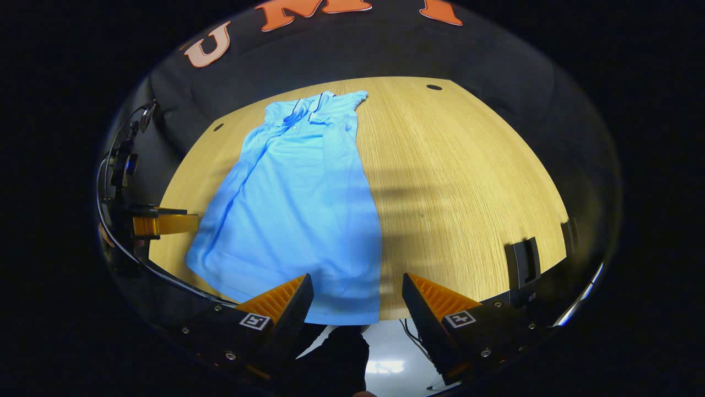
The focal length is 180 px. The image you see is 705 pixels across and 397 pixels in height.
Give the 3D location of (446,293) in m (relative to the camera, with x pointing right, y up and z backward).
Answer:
(0.065, -0.072, -0.097)

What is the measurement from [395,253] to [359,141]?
0.691 ft

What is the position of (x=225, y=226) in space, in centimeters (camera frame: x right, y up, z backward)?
(-20.2, -4.2, -22.4)

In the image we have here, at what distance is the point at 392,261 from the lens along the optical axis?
0.177 metres

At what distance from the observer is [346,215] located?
207 mm

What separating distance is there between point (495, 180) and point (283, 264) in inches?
12.86

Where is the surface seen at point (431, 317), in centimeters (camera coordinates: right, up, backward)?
(4.4, -7.3, -7.2)

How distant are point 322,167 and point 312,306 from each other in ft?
0.701

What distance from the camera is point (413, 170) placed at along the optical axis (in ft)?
0.773

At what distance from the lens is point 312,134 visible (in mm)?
295

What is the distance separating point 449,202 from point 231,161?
42.6 centimetres

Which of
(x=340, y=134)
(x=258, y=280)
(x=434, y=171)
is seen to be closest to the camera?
(x=258, y=280)

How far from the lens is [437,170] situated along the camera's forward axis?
9.07 inches

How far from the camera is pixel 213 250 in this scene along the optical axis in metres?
0.201

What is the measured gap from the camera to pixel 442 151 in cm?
24.9

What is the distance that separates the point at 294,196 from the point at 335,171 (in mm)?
70

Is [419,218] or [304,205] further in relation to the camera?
[304,205]

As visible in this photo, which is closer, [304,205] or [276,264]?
[276,264]

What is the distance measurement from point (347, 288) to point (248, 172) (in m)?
0.271

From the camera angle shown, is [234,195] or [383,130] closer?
[234,195]

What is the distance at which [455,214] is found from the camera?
0.631ft

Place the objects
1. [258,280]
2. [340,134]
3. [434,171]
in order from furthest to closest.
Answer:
[340,134], [434,171], [258,280]

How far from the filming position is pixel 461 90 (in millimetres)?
399
